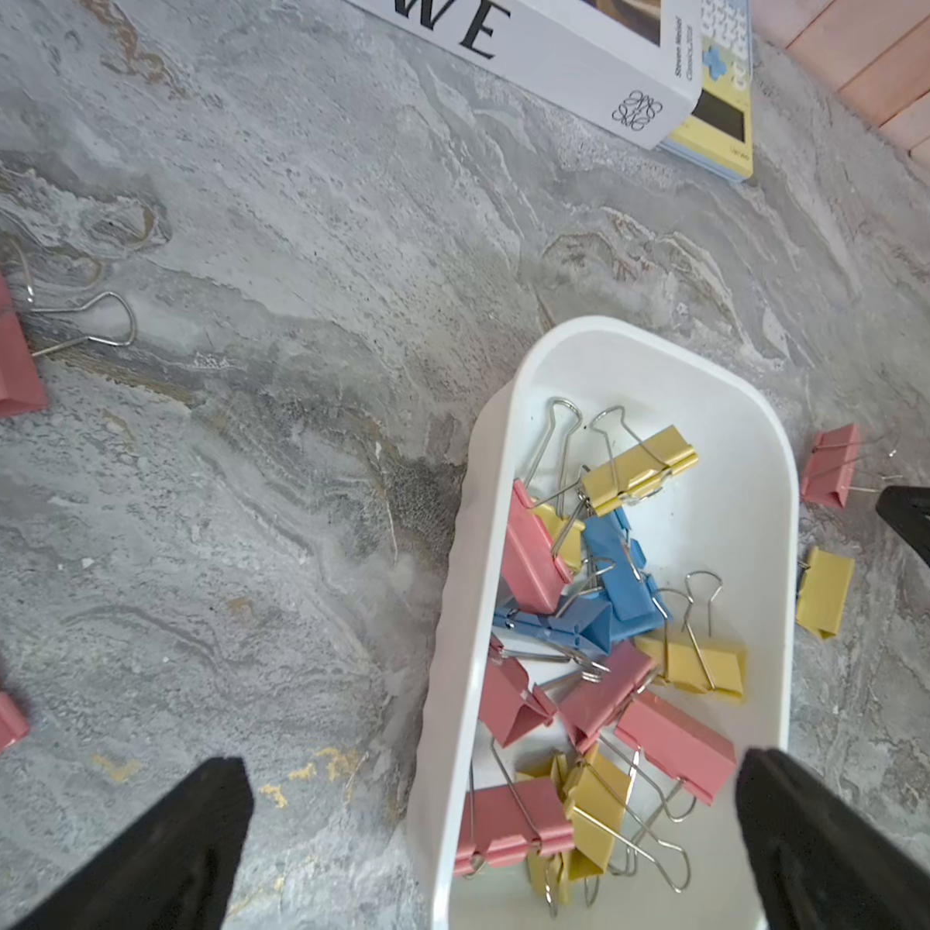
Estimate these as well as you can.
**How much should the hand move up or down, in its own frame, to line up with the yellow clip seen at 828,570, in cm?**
down by 11.7

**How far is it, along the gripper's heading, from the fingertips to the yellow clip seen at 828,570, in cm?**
21.5

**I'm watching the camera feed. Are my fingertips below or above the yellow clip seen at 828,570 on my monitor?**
below

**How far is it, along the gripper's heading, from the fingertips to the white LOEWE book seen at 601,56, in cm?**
25.7

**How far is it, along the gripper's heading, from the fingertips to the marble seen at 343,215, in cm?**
19.3

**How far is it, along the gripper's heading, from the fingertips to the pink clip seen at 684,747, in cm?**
10.2

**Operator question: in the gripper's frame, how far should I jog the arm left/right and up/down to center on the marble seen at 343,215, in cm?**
left by 6.6, up by 8.0

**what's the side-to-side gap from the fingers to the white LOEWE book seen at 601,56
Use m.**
right by 0.054

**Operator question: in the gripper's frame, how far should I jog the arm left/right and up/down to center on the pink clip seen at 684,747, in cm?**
right by 9.0, down by 12.9

